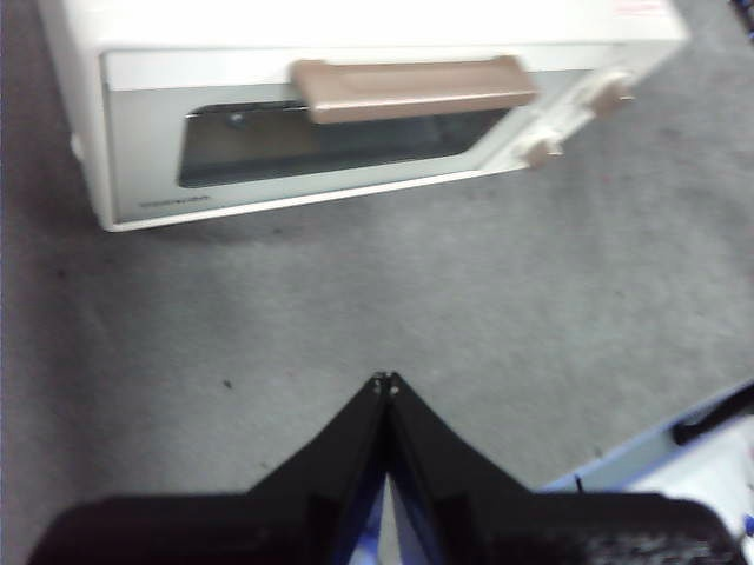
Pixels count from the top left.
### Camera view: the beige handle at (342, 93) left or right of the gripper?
left

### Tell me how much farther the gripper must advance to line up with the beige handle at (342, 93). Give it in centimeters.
14.0 cm

